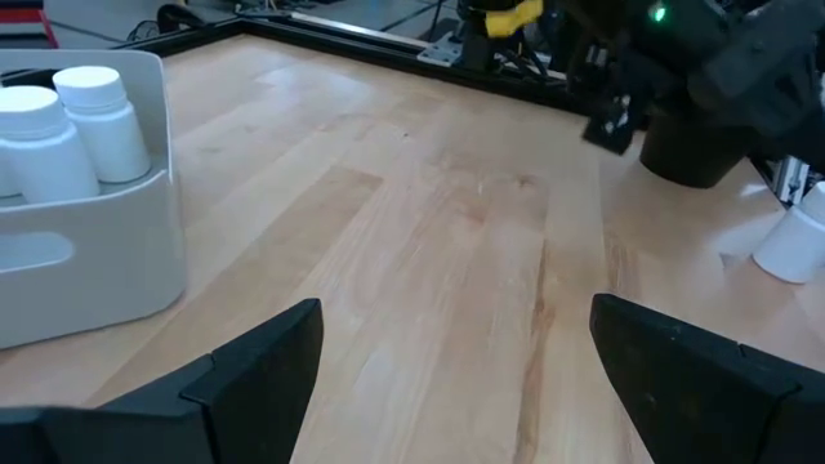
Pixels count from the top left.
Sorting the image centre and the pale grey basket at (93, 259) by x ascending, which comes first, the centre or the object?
the object
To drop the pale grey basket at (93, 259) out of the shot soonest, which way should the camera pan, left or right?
right
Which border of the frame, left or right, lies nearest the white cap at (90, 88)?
left
